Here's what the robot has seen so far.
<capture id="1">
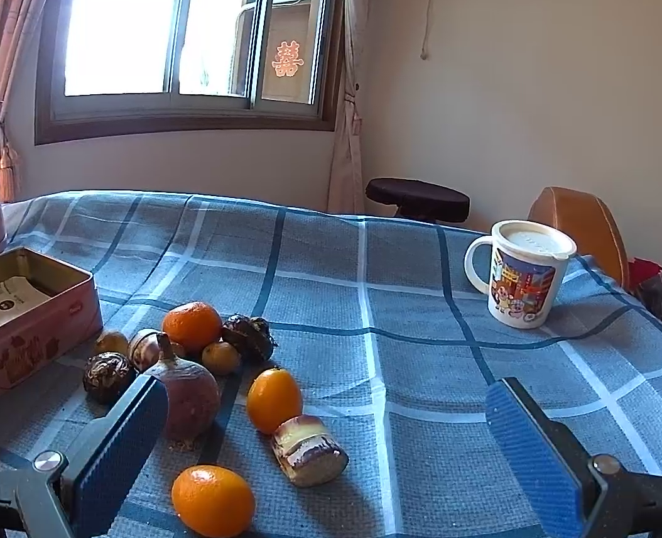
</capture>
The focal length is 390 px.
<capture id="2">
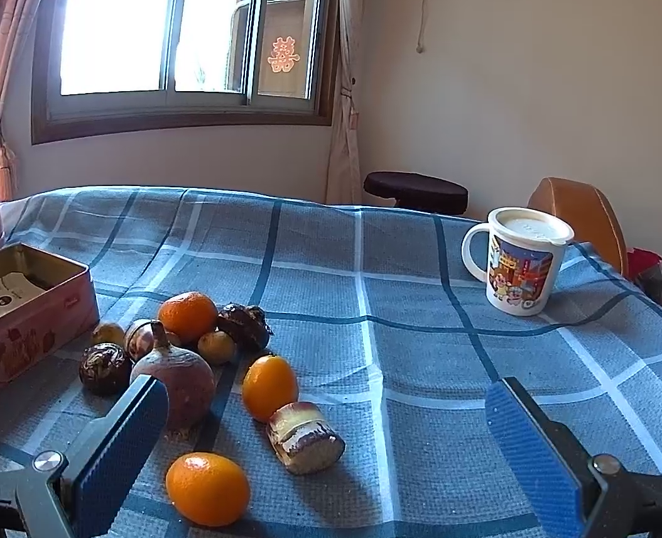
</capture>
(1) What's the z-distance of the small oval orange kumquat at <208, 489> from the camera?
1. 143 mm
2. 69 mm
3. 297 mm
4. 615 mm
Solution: 1.
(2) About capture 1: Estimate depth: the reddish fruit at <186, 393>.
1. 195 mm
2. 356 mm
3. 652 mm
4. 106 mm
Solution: 1.
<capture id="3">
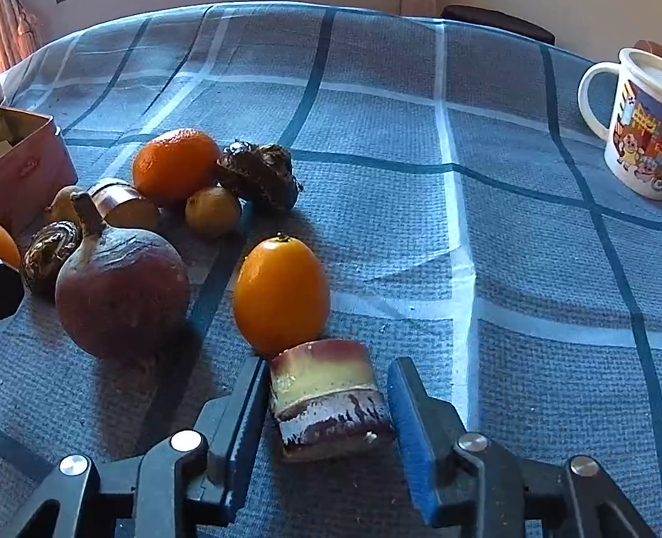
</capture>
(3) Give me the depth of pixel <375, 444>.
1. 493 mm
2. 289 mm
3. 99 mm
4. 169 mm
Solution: 3.
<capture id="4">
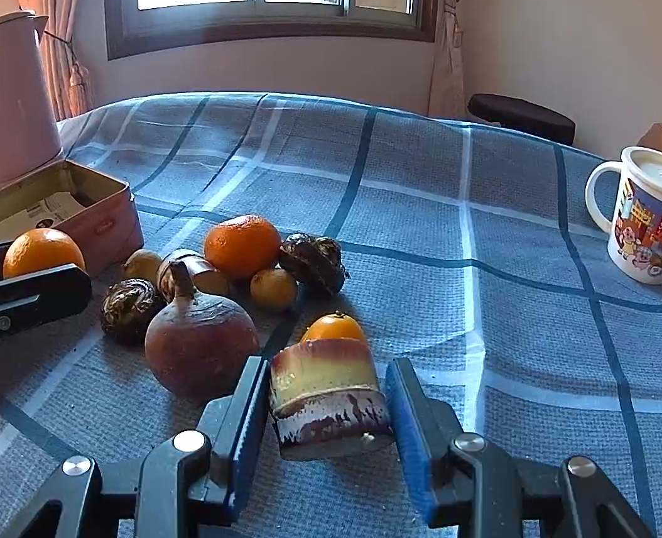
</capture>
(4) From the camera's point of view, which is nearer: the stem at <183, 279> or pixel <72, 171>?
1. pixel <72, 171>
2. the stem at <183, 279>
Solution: 2.
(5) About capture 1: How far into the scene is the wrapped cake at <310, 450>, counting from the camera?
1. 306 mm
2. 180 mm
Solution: 2.
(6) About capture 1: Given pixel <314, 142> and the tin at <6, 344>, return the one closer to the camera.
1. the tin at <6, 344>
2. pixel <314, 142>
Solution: 1.
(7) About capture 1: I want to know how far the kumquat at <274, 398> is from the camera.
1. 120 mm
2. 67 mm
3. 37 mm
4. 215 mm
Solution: 4.
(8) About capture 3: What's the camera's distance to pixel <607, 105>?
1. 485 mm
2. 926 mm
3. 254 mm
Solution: 3.
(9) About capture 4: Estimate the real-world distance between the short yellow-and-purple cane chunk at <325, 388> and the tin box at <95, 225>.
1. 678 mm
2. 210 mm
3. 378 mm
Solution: 2.
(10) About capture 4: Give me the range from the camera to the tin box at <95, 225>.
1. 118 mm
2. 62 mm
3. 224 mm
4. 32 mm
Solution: 3.
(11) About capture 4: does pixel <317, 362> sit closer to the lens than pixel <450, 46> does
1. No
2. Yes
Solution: 2.
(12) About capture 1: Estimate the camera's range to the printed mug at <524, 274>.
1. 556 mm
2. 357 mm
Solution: 2.
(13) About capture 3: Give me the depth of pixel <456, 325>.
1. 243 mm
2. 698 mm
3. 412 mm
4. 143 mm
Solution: 4.
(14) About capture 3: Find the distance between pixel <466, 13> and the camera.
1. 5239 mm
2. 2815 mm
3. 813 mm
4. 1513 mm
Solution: 4.
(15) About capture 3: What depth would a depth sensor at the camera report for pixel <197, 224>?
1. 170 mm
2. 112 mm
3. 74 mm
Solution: 1.
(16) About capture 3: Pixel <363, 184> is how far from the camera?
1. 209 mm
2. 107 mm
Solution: 1.
